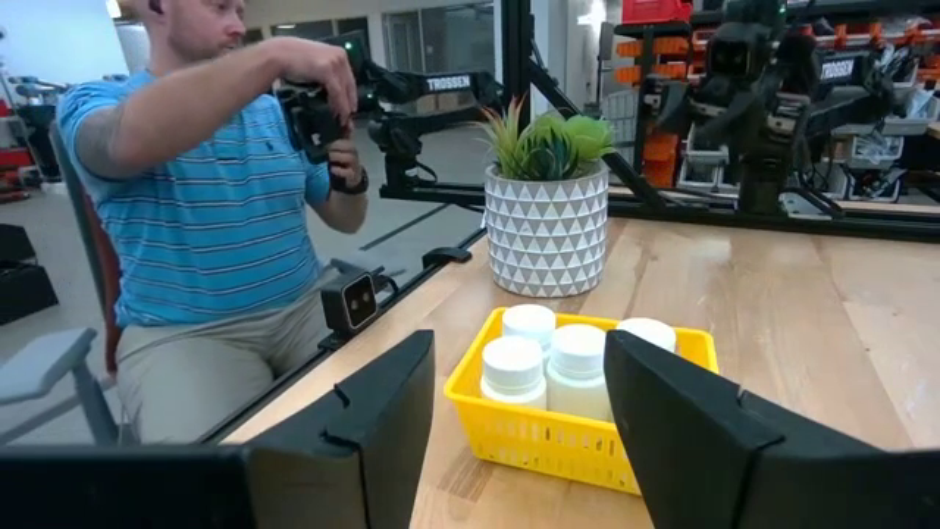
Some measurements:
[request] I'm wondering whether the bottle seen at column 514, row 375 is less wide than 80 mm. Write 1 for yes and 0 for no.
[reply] 1
